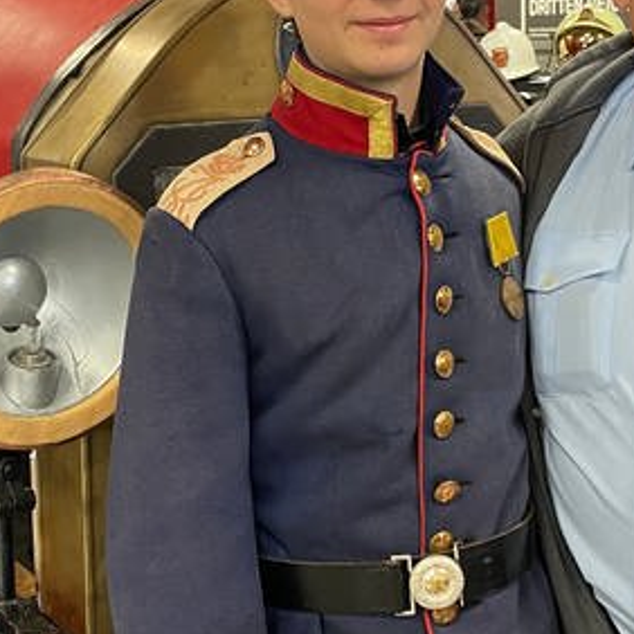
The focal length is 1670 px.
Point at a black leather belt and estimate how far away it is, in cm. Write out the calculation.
Location: (399, 578)
Edges: (261, 594), (529, 563)
Size in pixels = √((529 − 261)² + (594 − 563)²) = 270 px
True size ≈ 21.5 cm
Depth = focal length × true size / size in pixels = 1670 × 21.5 / 270 = 133.0 cm
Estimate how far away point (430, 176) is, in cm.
140.4
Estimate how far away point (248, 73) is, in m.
1.782
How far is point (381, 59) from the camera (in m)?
1.329
